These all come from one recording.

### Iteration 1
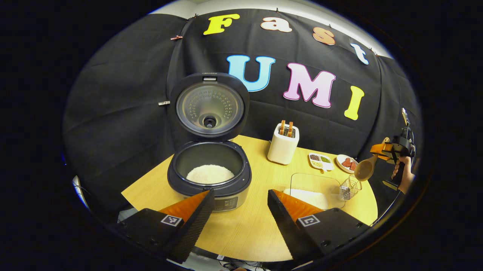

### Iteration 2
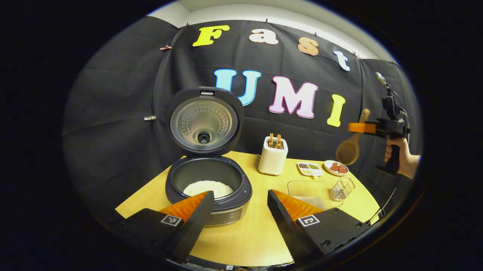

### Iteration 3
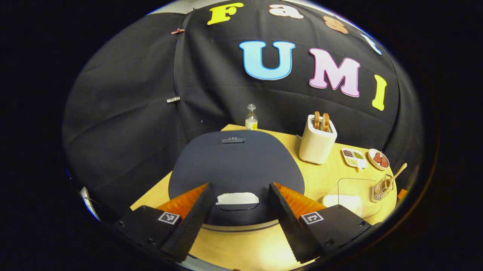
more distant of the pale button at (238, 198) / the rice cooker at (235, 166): The rice cooker
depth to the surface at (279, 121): 666 mm
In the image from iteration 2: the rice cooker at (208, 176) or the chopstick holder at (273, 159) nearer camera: The rice cooker
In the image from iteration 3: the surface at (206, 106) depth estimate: 753 mm
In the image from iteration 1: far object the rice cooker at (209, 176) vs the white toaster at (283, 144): The white toaster
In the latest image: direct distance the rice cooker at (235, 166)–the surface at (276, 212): 105 mm
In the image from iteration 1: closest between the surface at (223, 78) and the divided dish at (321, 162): The surface at (223, 78)
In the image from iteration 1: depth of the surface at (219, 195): 223 mm
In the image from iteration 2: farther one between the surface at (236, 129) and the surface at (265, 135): The surface at (265, 135)
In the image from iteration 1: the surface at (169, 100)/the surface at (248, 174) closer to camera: The surface at (248, 174)
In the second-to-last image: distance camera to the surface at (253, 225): 268 mm
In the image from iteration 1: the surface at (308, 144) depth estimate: 747 mm
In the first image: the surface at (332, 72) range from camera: 509 mm
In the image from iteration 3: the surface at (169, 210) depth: 72 mm
